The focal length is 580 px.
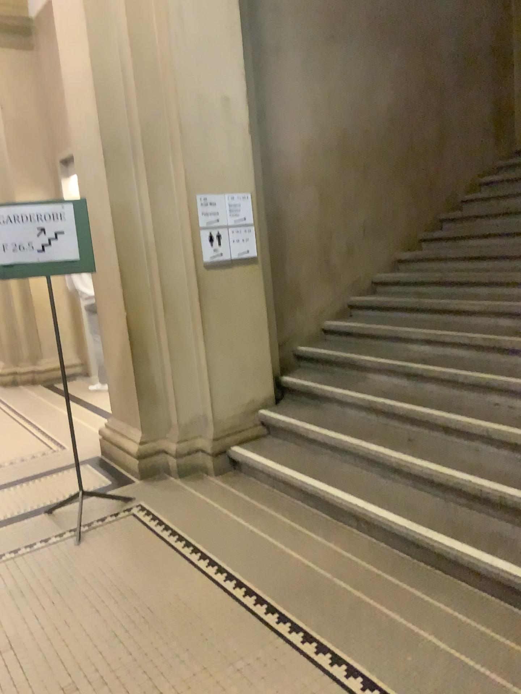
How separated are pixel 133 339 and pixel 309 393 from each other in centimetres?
129

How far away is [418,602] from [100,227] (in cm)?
286

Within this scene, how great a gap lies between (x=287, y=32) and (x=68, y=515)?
12.2 ft

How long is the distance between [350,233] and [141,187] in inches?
79.2

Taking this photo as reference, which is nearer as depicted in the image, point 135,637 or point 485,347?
point 135,637

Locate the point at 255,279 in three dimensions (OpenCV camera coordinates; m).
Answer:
(-0.05, -0.46, 4.09)

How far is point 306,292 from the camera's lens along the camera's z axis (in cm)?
469

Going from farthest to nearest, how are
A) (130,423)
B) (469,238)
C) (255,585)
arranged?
(469,238), (130,423), (255,585)

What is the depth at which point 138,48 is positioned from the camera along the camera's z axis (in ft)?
11.4

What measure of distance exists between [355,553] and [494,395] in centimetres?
117

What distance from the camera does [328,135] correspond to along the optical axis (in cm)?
470

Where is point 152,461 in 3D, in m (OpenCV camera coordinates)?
(-0.74, 0.79, 3.93)

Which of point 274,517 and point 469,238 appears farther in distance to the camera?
point 469,238

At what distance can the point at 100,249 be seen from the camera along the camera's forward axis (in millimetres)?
3832

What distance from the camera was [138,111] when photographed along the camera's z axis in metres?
3.55

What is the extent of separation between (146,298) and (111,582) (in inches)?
71.6

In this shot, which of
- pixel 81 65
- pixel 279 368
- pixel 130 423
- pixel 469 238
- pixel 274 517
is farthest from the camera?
pixel 469 238

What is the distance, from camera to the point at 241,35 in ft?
13.0

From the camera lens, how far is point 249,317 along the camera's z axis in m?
4.07

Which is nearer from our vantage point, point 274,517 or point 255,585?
point 255,585

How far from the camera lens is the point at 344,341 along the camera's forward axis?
4504mm

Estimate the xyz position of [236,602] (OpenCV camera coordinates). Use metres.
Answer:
(-0.11, 1.09, 2.46)

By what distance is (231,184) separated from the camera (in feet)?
12.5
